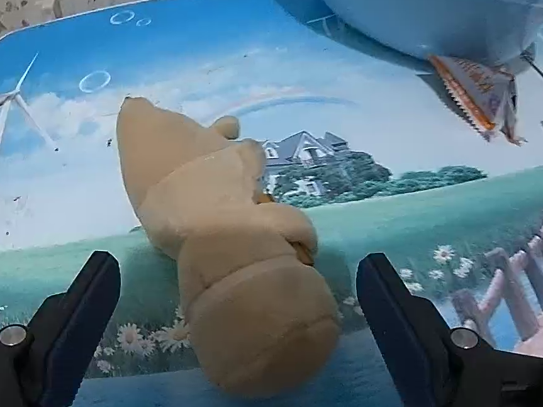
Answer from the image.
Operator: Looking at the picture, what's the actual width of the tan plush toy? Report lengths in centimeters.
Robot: About 4.2 cm.
